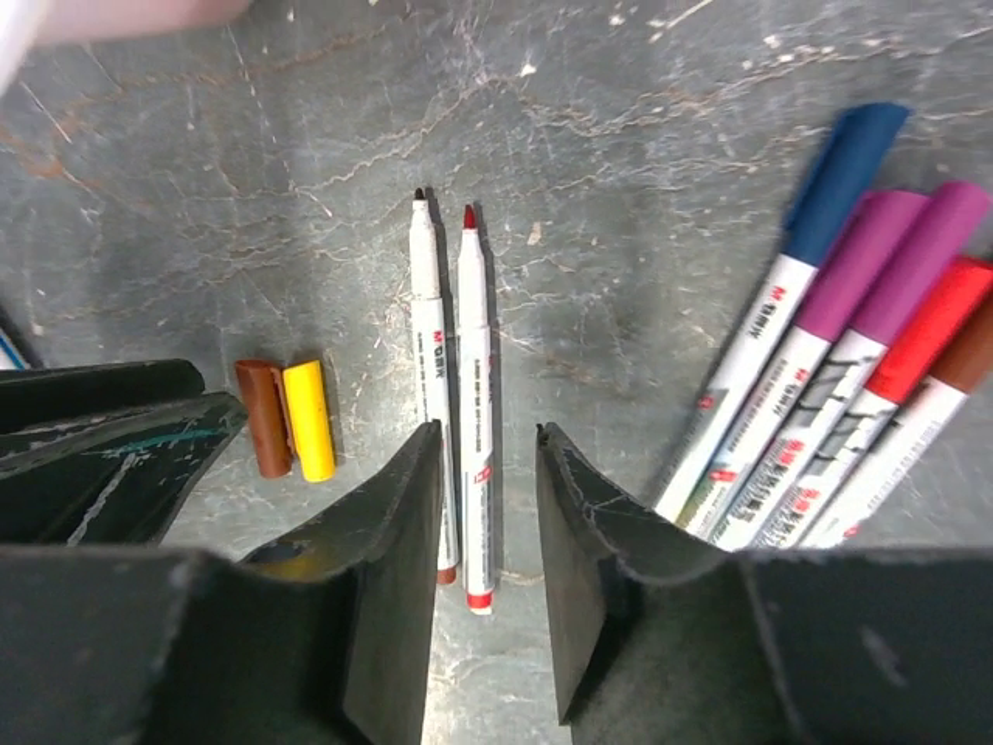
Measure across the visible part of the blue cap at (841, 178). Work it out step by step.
Physical span ≈ 1.4 cm
Opposite edges: (815, 164), (863, 190)
Span in the image = √((863 - 815)² + (190 - 164)²) = 55 px
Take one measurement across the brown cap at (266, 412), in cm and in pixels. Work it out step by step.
Physical span ≈ 4.1 cm
Opposite edges: (255, 360), (281, 475)
Span in the image = √((281 - 255)² + (475 - 360)²) = 118 px
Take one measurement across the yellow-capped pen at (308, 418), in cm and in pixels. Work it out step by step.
Physical span ≈ 4.1 cm
Opposite edges: (300, 364), (318, 481)
Span in the image = √((318 - 300)² + (481 - 364)²) = 118 px
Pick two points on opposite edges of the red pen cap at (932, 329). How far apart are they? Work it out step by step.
Physical span ≈ 1.2 cm
Opposite edges: (914, 315), (949, 342)
Span in the image = √((949 - 914)² + (342 - 315)²) = 44 px
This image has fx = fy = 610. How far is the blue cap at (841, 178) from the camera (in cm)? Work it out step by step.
Distance = focal length · physical span / span in the image = 610 · 1.4 / 55 = 15.5 cm
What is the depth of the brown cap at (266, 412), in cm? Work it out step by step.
Distance = focal length · physical span / span in the image = 610 · 4.1 / 118 = 21.2 cm
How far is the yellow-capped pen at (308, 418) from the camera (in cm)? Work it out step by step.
Distance = focal length · physical span / span in the image = 610 · 4.1 / 118 = 21.2 cm
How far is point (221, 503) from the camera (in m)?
0.23
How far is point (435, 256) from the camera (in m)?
0.18
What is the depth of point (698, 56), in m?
0.16
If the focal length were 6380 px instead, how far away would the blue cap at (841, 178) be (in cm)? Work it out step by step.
Distance = focal length · physical span / span in the image = 6380 · 1.4 / 55 = 162.4 cm
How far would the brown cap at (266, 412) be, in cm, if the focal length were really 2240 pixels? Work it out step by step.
Distance = focal length · physical span / span in the image = 2240 · 4.1 / 118 = 77.8 cm
